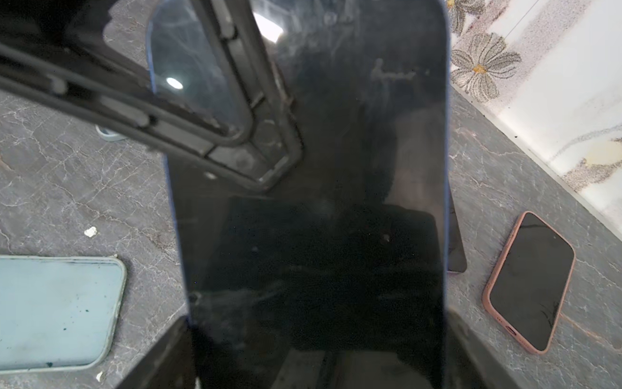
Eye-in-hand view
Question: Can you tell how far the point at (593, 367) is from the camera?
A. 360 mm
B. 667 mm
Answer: A.

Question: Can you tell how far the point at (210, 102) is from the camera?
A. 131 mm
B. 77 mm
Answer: B.

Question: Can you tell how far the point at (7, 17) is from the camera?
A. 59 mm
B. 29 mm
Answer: A.

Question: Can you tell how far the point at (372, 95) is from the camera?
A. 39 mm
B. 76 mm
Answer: B.

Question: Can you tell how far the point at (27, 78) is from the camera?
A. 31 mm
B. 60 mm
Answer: B.

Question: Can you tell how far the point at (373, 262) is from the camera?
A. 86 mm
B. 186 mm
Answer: A.

